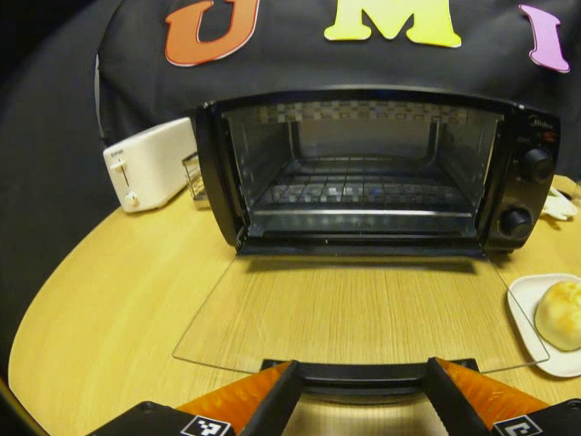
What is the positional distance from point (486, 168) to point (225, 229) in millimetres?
261

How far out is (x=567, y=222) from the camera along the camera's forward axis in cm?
24.9

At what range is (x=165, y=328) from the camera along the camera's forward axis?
0.23 meters

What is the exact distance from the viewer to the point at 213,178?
0.819 feet

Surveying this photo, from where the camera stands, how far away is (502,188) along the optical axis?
18.2 centimetres

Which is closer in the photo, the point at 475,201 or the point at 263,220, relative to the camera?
the point at 475,201

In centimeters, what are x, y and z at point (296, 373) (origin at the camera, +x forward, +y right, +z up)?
(12.8, -0.2, -9.6)

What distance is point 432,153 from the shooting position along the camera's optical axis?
1.157 ft

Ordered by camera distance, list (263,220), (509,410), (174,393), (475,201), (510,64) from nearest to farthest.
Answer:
(509,410), (174,393), (475,201), (263,220), (510,64)

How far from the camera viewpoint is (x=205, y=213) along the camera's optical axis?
0.42 meters

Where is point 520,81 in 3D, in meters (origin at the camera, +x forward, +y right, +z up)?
(0.409, 0.513, 0.426)

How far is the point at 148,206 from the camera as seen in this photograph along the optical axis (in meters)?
0.45

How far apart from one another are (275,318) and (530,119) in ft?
0.96

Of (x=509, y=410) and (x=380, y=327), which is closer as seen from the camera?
(x=509, y=410)

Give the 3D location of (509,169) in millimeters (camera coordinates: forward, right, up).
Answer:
(170, 178, 55)

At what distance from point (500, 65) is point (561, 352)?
2.275 feet

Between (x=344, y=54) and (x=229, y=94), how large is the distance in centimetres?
27.6

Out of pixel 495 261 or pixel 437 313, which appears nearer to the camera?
pixel 437 313

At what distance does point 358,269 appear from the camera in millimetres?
256

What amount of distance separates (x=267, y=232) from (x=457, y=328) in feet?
0.69

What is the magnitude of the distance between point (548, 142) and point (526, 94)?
20.84 inches

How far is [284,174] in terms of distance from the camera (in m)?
0.37

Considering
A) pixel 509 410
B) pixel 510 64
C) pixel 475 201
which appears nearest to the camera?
pixel 509 410
